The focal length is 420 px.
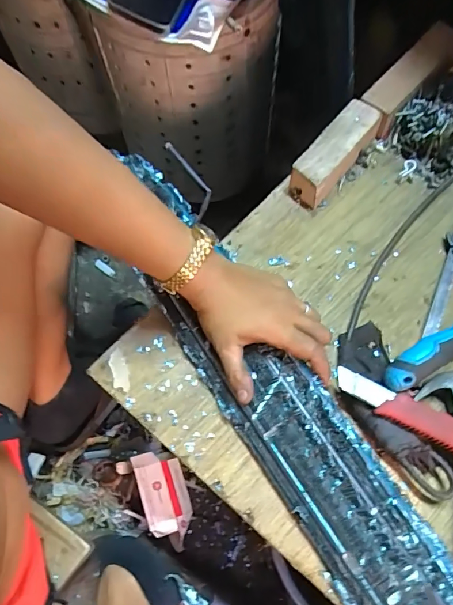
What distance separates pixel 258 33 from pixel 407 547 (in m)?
0.659

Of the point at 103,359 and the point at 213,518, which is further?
the point at 213,518

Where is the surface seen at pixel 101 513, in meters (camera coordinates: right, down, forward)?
(-0.194, 0.327, 0.612)

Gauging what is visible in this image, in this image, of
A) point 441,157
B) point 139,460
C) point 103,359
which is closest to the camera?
point 103,359

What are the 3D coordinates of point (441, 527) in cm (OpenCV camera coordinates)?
(19.1, 19.9, 33.4)

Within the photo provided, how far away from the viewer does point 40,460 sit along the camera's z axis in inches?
27.37

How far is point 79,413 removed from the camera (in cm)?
64.0

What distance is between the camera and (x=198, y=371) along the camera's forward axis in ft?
1.343

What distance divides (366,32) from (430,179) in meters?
0.295

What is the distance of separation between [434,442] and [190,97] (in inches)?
22.77

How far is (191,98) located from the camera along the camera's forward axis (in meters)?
0.684

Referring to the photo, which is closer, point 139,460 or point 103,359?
point 103,359

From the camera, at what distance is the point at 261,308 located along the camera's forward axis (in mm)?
380

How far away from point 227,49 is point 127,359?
0.445 metres

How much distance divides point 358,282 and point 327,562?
0.280 m

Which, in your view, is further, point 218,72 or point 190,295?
point 218,72

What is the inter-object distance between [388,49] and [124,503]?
0.787 metres

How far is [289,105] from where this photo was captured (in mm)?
909

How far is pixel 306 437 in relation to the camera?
0.358 metres

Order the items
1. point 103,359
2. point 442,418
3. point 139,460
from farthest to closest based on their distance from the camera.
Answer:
point 139,460
point 103,359
point 442,418

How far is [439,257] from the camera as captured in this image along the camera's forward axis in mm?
462

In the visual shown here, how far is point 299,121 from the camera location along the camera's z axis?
939mm

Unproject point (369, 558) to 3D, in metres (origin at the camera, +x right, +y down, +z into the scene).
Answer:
(0.117, 0.209, 0.306)
